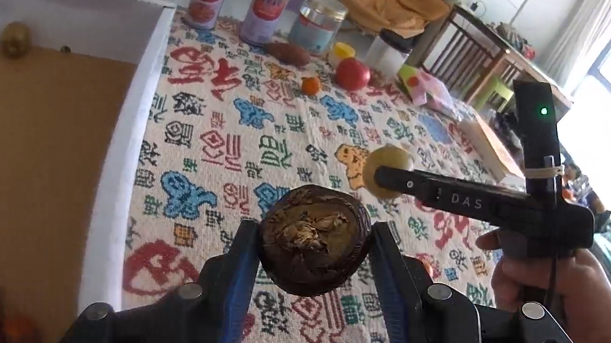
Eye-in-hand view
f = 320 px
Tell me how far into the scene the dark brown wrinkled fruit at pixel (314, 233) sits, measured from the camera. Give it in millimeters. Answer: 99 millimeters from the camera.
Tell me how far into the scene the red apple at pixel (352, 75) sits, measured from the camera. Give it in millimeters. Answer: 607 millimeters from the camera.
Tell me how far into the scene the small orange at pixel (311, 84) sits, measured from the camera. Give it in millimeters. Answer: 538 millimeters from the camera.
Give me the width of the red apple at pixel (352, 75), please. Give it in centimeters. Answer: Around 6.6 centimeters across.
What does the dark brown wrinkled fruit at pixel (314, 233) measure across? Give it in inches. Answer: 1.5 inches or so.
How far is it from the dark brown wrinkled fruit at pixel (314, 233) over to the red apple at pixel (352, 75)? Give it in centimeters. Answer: Roughly 53.9 centimeters.
